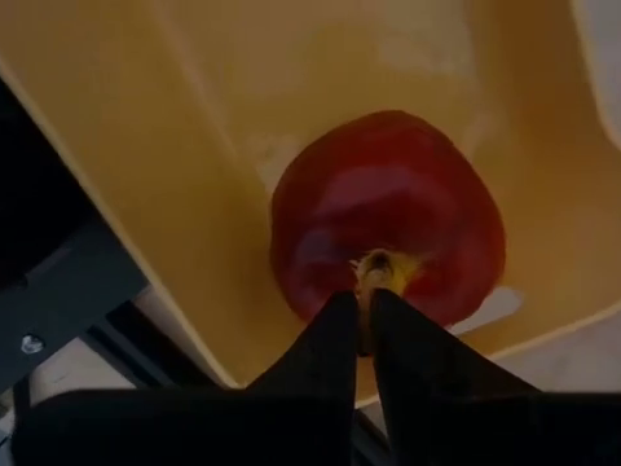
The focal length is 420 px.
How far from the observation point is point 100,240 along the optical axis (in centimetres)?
18.0

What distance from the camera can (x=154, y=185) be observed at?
5.88 inches

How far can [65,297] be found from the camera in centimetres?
19.2

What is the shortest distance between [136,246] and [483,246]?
0.104m

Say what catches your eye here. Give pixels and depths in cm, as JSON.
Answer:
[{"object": "red apple", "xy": [386, 212], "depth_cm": 11.0}]

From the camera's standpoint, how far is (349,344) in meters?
0.073

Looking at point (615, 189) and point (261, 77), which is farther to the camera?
point (261, 77)

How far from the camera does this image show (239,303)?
169mm

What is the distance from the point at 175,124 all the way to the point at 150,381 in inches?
5.91

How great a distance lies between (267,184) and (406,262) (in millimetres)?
99

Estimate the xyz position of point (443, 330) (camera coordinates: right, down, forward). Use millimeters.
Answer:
(25, 18, 77)

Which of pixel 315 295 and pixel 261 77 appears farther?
pixel 261 77

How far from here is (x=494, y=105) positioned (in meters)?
0.175

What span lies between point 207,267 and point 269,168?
5.6 centimetres

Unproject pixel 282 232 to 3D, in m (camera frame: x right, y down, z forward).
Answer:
(-0.008, 0.000, 0.123)

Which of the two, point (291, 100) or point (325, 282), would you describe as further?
point (291, 100)

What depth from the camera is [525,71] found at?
0.159 metres

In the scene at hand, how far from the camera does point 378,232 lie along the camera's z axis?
0.366 ft
